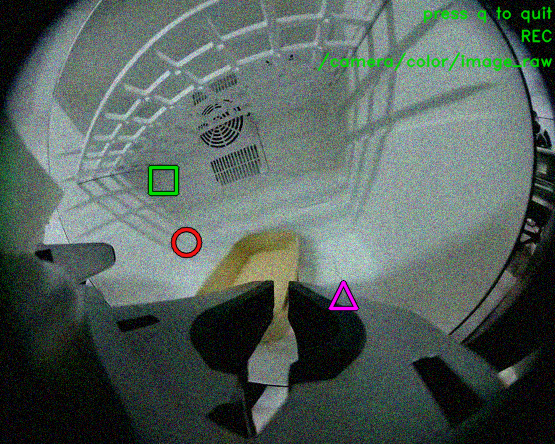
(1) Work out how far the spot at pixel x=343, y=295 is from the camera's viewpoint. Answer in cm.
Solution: 7.5 cm
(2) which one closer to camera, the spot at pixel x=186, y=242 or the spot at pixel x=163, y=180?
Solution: the spot at pixel x=163, y=180
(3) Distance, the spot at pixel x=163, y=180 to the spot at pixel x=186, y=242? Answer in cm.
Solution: 15.0 cm
